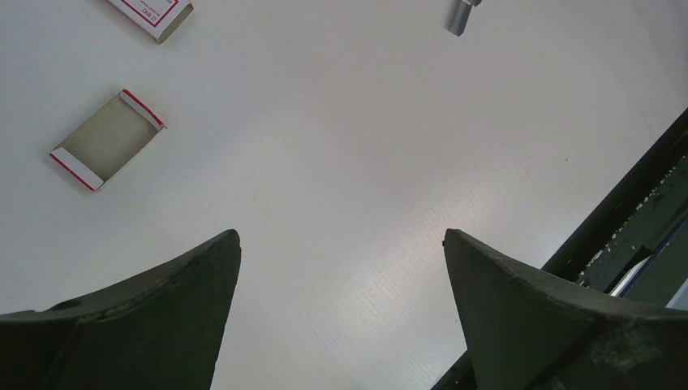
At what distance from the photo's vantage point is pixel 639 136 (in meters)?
0.41

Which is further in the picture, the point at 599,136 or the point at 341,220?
the point at 599,136

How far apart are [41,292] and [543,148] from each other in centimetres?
46.1

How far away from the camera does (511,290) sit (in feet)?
0.30

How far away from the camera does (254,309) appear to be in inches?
11.28

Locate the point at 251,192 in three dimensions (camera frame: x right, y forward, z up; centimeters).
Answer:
(-7.8, 28.6, 0.5)

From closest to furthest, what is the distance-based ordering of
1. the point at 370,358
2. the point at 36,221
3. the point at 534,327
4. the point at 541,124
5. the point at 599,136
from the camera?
1. the point at 534,327
2. the point at 36,221
3. the point at 370,358
4. the point at 541,124
5. the point at 599,136

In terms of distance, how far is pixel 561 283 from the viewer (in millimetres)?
89

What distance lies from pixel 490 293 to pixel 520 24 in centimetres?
36.1

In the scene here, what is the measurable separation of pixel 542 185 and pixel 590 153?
77 millimetres

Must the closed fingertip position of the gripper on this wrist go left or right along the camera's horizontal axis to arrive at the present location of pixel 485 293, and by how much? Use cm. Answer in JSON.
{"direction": "right", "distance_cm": 4.5}

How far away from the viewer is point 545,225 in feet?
1.22

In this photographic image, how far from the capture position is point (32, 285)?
243 mm

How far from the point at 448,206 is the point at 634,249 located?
0.837 feet

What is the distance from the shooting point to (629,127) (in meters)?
0.41

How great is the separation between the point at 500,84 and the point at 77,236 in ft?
1.29

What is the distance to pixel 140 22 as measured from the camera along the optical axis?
25.2cm

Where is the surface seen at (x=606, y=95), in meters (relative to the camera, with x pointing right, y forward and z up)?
(0.297, 0.397, 0.118)

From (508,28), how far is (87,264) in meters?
0.43

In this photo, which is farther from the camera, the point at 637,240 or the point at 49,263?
the point at 637,240

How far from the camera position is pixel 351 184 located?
31.0 cm

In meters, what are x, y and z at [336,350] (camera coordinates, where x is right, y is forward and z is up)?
(-0.010, 0.307, -0.134)

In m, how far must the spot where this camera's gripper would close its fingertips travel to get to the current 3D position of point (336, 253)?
0.16

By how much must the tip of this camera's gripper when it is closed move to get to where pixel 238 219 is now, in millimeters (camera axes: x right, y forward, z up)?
(-85, 133, 0)

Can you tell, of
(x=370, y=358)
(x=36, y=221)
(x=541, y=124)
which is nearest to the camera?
(x=36, y=221)

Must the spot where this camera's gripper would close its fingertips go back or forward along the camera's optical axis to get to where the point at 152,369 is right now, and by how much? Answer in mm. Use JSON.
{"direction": "back", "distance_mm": 68}
